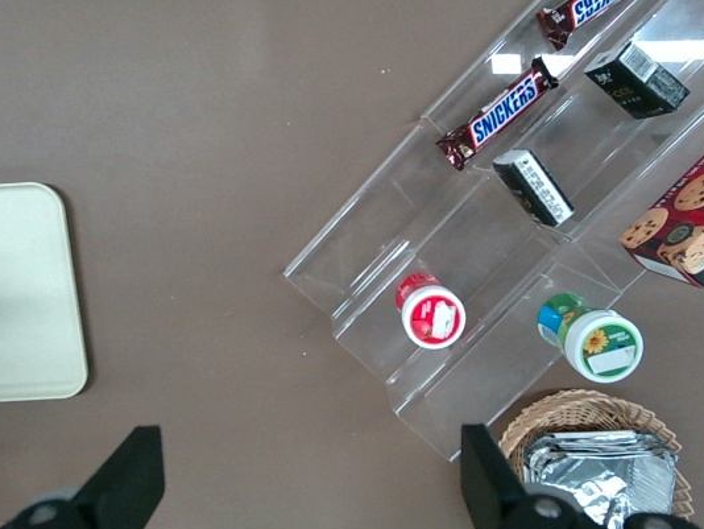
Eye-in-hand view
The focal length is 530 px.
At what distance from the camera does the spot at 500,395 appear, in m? 0.55 m
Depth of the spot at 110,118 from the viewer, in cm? 57 cm
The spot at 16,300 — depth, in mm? 608 mm
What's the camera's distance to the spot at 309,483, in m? 0.65 m
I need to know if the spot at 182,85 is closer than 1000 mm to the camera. Yes
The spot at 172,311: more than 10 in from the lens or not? Yes
